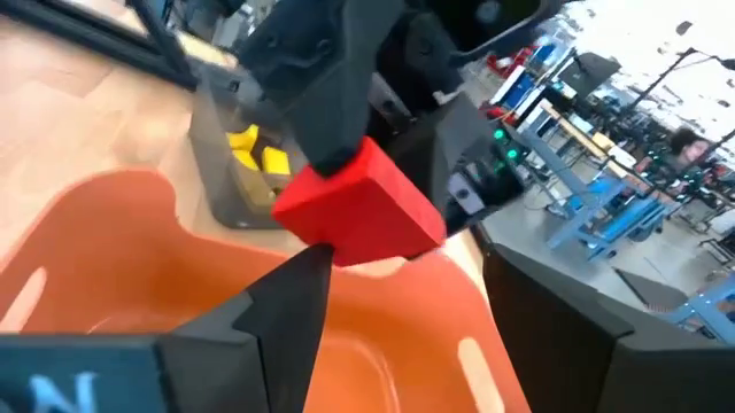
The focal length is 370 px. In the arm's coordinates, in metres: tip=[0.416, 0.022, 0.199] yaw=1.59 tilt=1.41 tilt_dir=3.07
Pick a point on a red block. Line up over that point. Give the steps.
Red block: at (361, 211)
Going straight down, the gripper lands at: (402, 265)
Error right in the picture ≈ -0.023 m
Error up in the picture ≈ -0.012 m, ignoring height (the point only appears above the landing spot because of the viewpoint)
Picture right, in the arm's axes = (cos(yaw), sin(yaw)) = (cos(1.59), sin(1.59)) = (-0.019, 1.000)
Picture up, in the arm's axes = (-sin(yaw), cos(yaw)) = (-1.000, -0.019)
Move = error right × picture right + error up × picture up = -0.023 × (-0.019, 1.000) + (-0.012) × (-1.000, -0.019) = (0.012, -0.023) m
New position = tip + move = (0.416, 0.022) + (0.012, -0.023) = (0.428, -0.001) m
Distance to move = √(0.012² + (-0.023)²) = 0.026 m
Lined up before moving (within 0.02 m)? 0.026 ≥ 0.02, so no
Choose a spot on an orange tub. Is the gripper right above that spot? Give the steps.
Orange tub: at (108, 270)
Going straight down, the gripper lands at: (402, 265)
Error right in the picture ≈ -0.109 m
Error up in the picture ≈ 0.081 m
Picture right, in the arm's axes = (cos(yaw), sin(yaw)) = (cos(1.59), sin(1.59)) = (-0.019, 1.000)
Picture up, in the arm's axes = (-sin(yaw), cos(yaw)) = (-1.000, -0.019)
Move = error right × picture right + error up × picture up = -0.109 × (-0.019, 1.000) + 0.081 × (-1.000, -0.019) = (-0.079, -0.111) m
New position = tip + move = (0.416, 0.022) + (-0.079, -0.111) = (0.337, -0.089) m
Distance to move = √((-0.079)² + (-0.111)²) = 0.136 m
Lined up (within 0.02 m)? 0.136 ≥ 0.02, so no
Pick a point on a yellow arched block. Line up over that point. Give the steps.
Yellow arched block: at (277, 156)
Going straight down, the gripper lands at: (402, 265)
Error right in the picture ≈ -0.053 m
Error up in the picture ≈ 0.343 m
Picture right, in the arm's axes = (cos(yaw), sin(yaw)) = (cos(1.59), sin(1.59)) = (-0.019, 1.000)
Picture up, in the arm's axes = (-sin(yaw), cos(yaw)) = (-1.000, -0.019)
Move = error right × picture right + error up × picture up = -0.053 × (-0.019, 1.000) + 0.343 × (-1.000, -0.019) = (-0.342, -0.060) m
New position = tip + move = (0.416, 0.022) + (-0.342, -0.060) = (0.074, -0.038) m
Distance to move = √((-0.342)² + (-0.060)²) = 0.347 m
Lined up before moving (within 0.02 m)? 0.347 ≥ 0.02, so no
